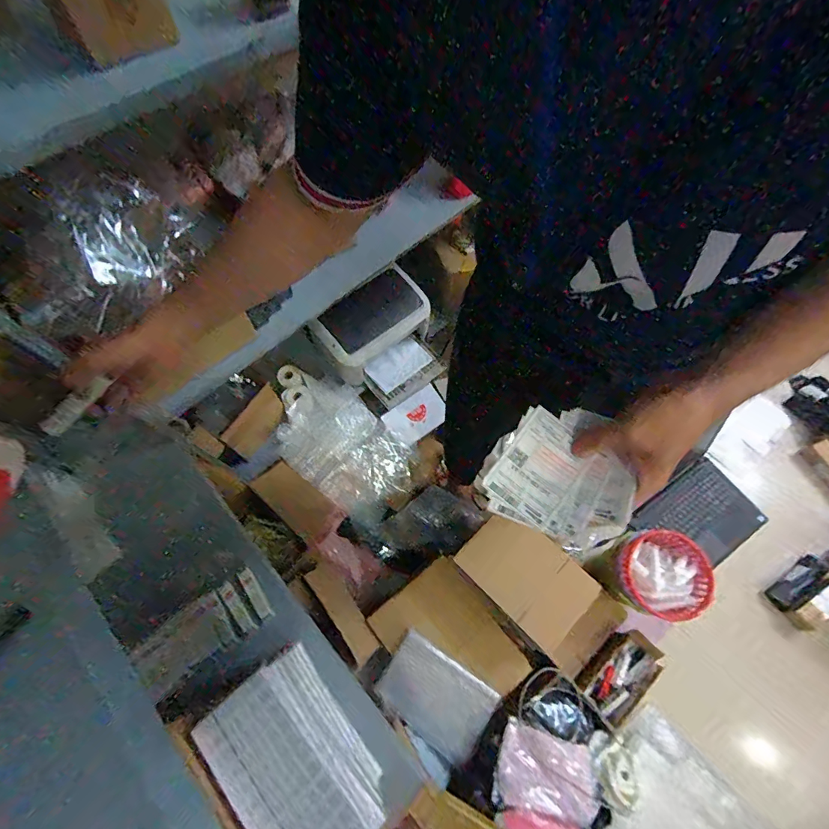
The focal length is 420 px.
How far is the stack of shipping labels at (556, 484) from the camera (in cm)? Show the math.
Edge pixels: (493, 448), (629, 522)
Physical span ≈ 15.2 cm
Apparent span = sqrt((629 - 493)^2 + (522 - 448)^2) = 155 px
Depth = focal length * physical span / apparent span = 420 * 15.2 / 155 = 41.2 cm
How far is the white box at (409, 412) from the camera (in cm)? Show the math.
Edge pixels: (387, 431), (441, 395)
Physical span ≈ 21.5 cm
Apparent span = sqrt((441 - 387)^2 + (431 - 395)^2) = 65 px
Depth = focal length * physical span / apparent span = 420 * 21.5 / 65 = 138.9 cm
